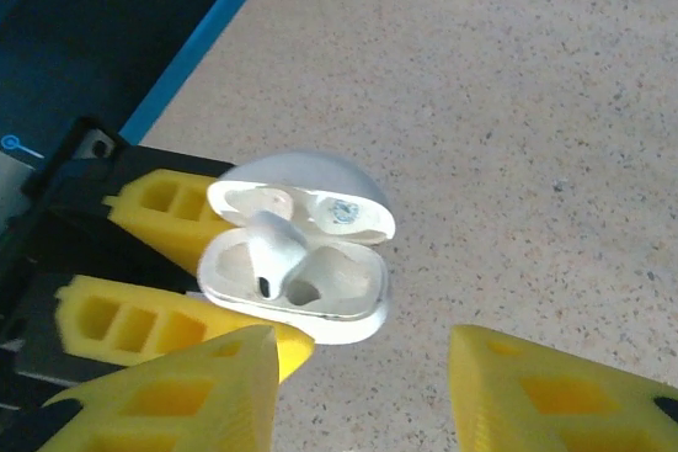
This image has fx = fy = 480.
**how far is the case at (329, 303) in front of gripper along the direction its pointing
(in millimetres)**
approximately 19 millimetres

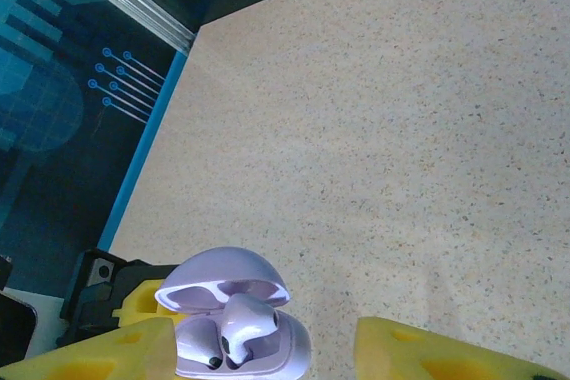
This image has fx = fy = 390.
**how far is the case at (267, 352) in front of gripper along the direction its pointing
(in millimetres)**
approximately 15 millimetres

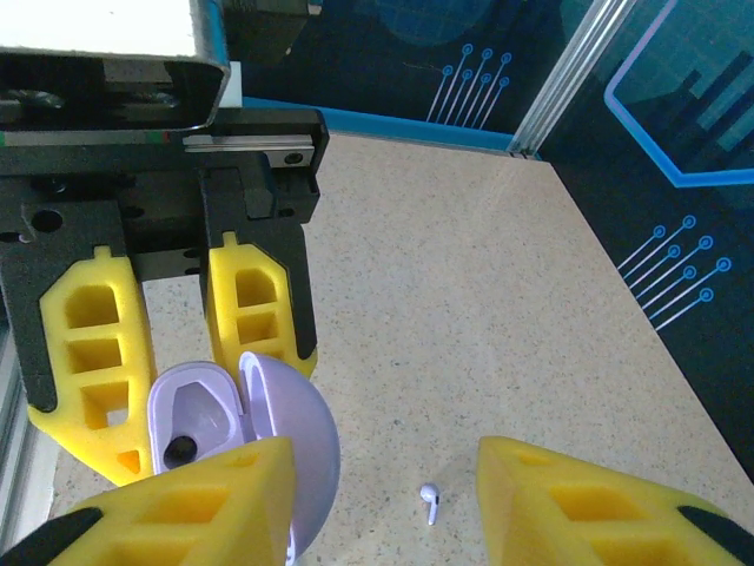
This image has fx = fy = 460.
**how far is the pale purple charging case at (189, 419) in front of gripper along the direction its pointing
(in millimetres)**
approximately 15 millimetres

